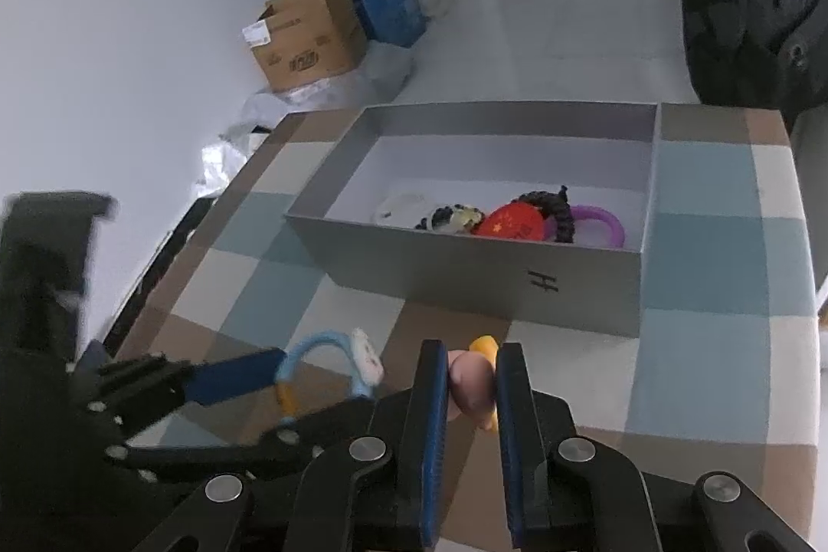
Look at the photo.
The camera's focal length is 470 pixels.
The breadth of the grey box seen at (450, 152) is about 0.115 metres.
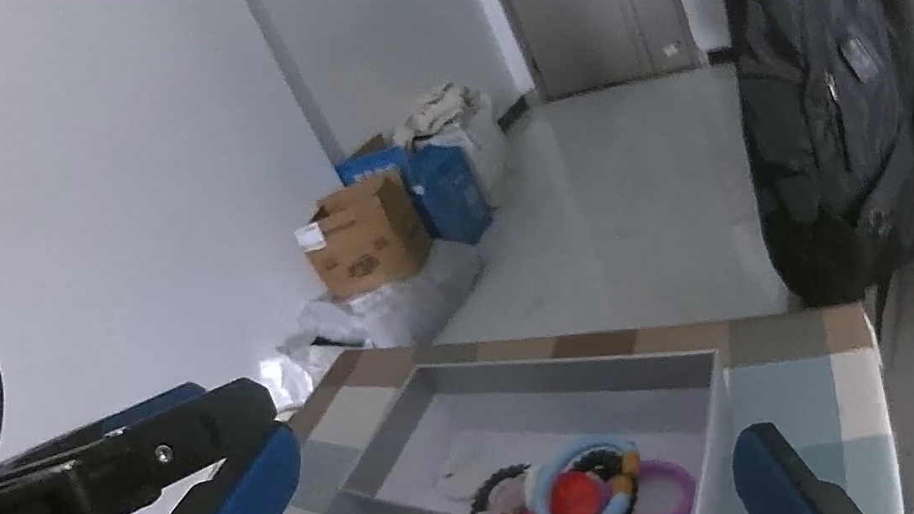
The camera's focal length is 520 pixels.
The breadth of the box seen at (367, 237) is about 0.296 metres.
